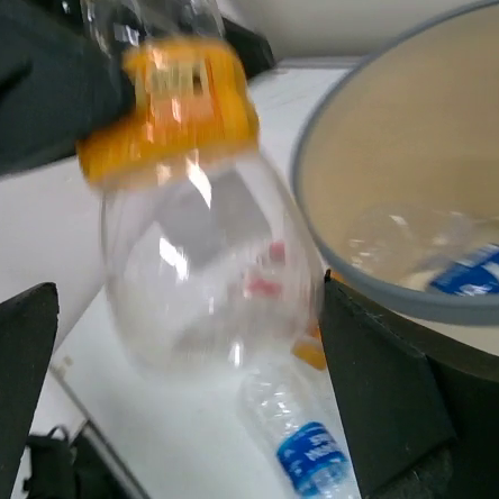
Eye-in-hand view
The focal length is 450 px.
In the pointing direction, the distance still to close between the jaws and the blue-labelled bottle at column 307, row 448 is 1.0 inches.
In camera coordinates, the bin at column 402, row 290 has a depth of 9.4 inches.
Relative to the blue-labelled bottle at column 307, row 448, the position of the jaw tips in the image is higher.
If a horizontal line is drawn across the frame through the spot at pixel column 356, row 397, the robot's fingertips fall above it.
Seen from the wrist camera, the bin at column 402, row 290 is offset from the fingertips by 4.5 inches to the right.
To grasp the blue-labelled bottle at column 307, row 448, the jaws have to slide right.
